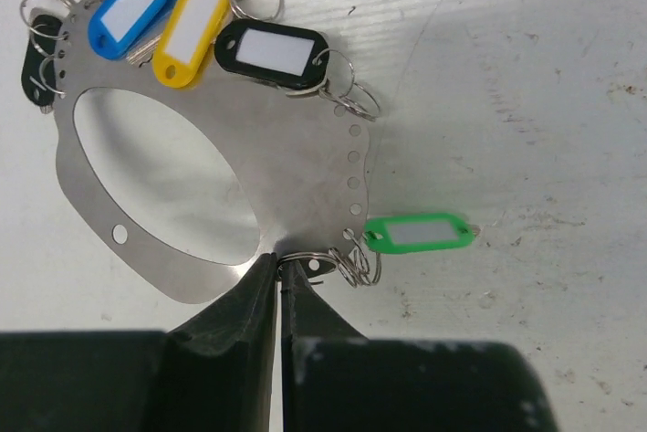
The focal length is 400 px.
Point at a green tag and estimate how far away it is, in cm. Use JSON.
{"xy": [402, 235], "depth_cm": 16.6}
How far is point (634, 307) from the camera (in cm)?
17.2
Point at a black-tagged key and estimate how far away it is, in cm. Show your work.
Location: (268, 52)
Opposite edges: (216, 44), (327, 64)
Size in the image = √((327 − 216)² + (64 − 44)²) = 113 px
Physical size ≈ 4.5 cm
Distance = focal length × physical size / size in the image = 400 × 4.5 / 113 = 15.9 cm
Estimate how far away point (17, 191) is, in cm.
24.7
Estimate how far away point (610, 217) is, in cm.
16.2
